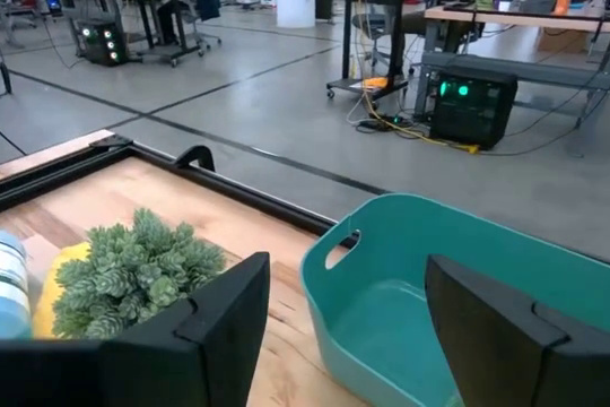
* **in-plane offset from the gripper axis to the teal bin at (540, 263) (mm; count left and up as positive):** (-204, -119)
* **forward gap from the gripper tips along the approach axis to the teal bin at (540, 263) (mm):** 210
